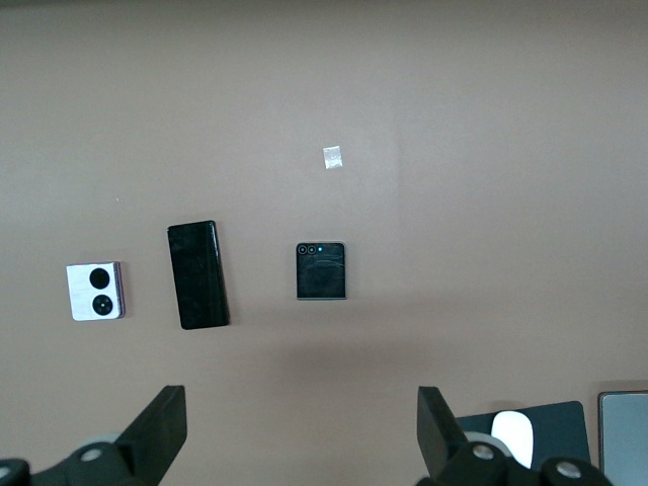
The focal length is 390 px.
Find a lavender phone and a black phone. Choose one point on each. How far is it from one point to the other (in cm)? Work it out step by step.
Lavender phone: at (94, 293), depth ≈ 58.3 cm
Black phone: at (321, 269), depth ≈ 56.7 cm
Gap in the image plane ≈ 34.1 cm
Depth gap = 58.3 - 56.7 = 1.6 cm
Distance = √(gap in the image plane² + depth gap²) = √(34.1² + 1.6²) = 34.1 cm
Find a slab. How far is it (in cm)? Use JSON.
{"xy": [198, 273], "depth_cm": 57.7}
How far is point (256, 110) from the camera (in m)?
0.561
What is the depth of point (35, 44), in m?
0.571
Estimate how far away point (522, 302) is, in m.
0.560
